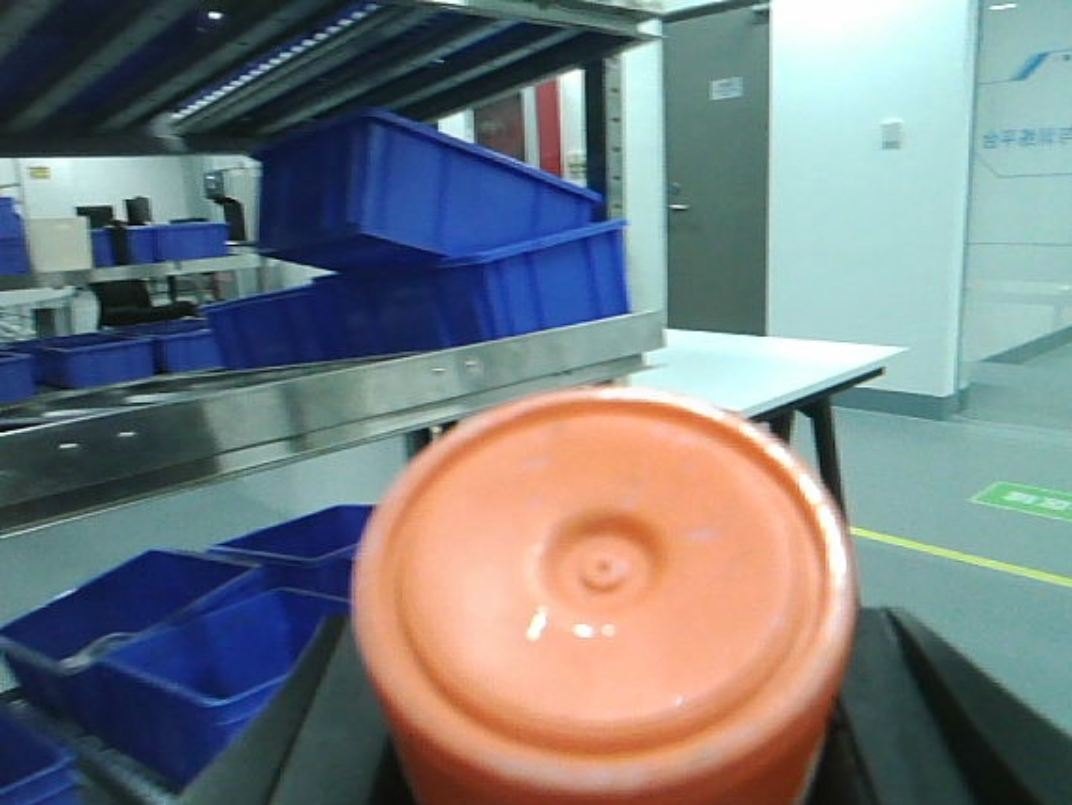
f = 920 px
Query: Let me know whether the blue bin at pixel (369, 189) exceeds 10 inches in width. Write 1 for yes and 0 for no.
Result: 0
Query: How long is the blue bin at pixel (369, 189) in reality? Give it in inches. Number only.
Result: 15.6
